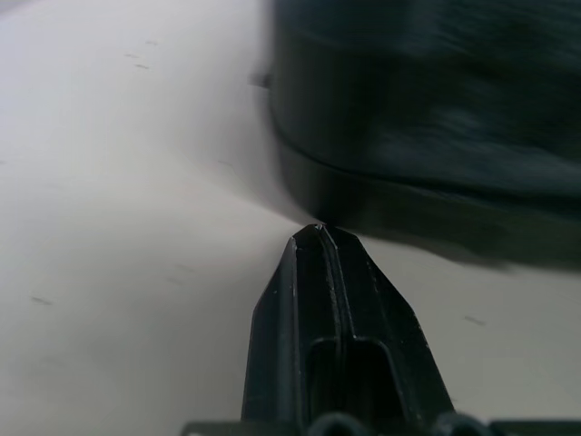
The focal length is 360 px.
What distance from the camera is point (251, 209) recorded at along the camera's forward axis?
102 millimetres

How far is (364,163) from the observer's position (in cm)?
7.2

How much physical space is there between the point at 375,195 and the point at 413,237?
0.81 inches

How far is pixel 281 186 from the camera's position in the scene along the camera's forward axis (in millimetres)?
104

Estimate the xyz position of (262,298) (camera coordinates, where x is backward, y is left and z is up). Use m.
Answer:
(-0.069, 0.005, -0.015)

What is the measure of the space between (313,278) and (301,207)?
0.032 metres

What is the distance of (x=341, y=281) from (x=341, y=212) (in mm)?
23

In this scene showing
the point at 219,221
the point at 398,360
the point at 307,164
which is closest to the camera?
the point at 398,360

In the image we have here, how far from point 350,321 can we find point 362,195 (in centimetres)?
2.9

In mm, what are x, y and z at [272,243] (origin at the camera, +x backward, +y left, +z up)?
(-97, 4, -6)

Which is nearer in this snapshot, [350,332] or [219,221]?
[350,332]

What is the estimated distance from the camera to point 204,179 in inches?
4.18

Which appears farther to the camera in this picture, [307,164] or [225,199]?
[225,199]

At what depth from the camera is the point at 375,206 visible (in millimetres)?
80

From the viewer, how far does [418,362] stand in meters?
0.057

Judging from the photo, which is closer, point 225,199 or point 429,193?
point 429,193

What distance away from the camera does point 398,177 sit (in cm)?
7.2

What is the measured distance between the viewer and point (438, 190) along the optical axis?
0.235ft

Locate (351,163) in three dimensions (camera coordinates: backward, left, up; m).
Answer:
(-0.073, -0.013, 0.012)

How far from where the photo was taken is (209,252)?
9.5cm

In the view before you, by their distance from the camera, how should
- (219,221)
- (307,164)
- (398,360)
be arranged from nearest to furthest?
(398,360), (307,164), (219,221)
